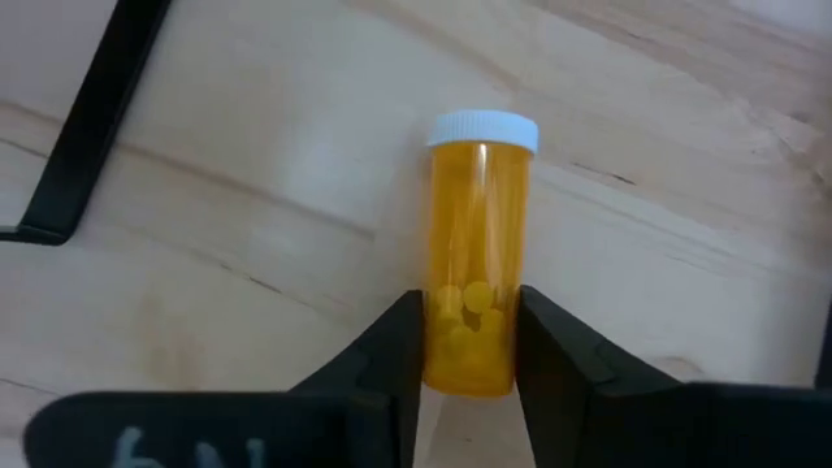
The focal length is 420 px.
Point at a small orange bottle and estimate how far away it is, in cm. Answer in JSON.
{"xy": [481, 260], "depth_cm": 9.4}
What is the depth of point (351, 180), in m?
0.11
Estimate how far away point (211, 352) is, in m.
0.10
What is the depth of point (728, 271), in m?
0.13
